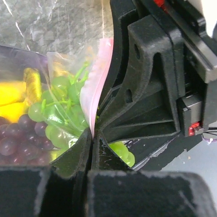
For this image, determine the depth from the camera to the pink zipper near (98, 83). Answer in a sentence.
The pink zipper near (98, 83) lies at roughly 15.0 centimeters from the camera.
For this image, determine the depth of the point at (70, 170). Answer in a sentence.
The point at (70, 170) lies at roughly 7.4 centimeters from the camera.
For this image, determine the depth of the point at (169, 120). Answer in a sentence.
The point at (169, 120) lies at roughly 14.3 centimeters from the camera.
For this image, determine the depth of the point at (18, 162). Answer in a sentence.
The point at (18, 162) lies at roughly 21.7 centimeters from the camera.
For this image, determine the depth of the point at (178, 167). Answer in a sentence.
The point at (178, 167) lies at roughly 53.2 centimeters from the camera.
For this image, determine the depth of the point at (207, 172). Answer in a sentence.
The point at (207, 172) lies at roughly 58.7 centimeters from the camera.
